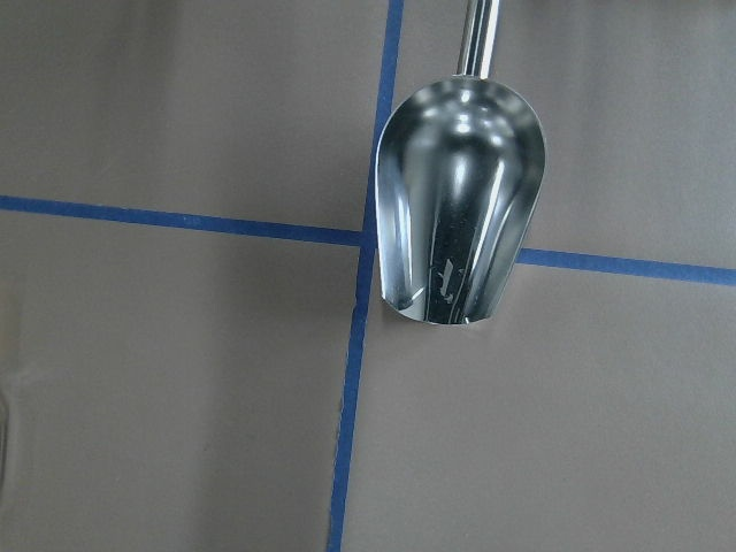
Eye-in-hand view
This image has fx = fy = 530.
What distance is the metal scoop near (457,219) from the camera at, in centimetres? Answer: Approximately 31.8 centimetres.
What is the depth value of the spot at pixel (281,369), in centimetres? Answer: Approximately 35.4 centimetres.
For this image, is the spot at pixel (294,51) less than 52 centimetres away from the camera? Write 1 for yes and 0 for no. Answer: 1
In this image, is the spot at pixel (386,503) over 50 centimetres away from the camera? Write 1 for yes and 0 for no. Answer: 0
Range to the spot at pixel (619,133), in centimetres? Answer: Approximately 33.8 centimetres.
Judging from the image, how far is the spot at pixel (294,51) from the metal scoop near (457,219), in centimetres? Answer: Approximately 16.2 centimetres.
